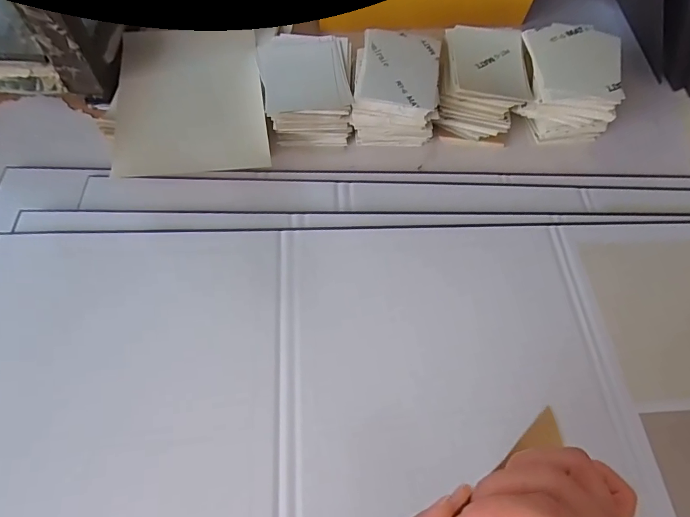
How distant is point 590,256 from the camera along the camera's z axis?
0.542 m

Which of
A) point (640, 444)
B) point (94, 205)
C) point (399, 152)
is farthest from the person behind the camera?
point (399, 152)

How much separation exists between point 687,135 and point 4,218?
809 mm

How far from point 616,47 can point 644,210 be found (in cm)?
18.8

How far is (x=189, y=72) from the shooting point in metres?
0.503

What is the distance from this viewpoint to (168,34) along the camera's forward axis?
0.517m

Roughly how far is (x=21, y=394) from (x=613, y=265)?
2.108 ft

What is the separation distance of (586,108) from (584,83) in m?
0.028

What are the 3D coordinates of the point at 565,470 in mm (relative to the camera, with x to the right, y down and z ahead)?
(101, 97, 192)

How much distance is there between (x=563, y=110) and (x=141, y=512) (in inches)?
23.77

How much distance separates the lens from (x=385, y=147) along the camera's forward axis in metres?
0.504

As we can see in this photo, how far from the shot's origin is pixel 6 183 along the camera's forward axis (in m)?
0.442

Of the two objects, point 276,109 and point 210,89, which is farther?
point 210,89

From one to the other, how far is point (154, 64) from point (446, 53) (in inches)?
13.63

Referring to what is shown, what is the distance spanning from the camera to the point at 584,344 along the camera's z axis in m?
0.388

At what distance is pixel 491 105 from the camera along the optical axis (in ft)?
1.543

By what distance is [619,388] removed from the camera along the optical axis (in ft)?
1.209

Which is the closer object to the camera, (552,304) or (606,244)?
(552,304)

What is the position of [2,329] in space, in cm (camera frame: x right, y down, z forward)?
(-28.9, 6.0, 35.3)

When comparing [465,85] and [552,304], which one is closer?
[552,304]

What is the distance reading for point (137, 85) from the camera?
1.565 feet

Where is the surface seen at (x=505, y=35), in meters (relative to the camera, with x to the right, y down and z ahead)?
(0.193, -0.268, 0.502)

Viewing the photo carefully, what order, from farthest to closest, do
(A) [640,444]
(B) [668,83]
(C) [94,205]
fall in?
1. (B) [668,83]
2. (C) [94,205]
3. (A) [640,444]
